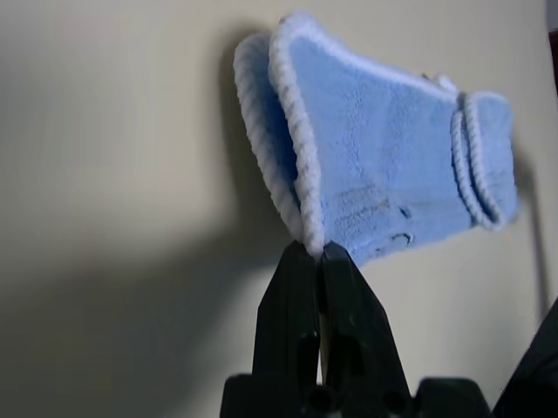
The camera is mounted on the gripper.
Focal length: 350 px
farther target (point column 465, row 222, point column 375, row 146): Point column 465, row 222.
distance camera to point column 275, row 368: 0.068 meters.
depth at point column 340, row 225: 0.141 meters.
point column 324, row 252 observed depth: 0.105 meters.
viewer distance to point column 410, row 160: 0.195 meters.
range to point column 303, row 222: 0.110 meters.
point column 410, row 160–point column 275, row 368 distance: 0.159 meters.
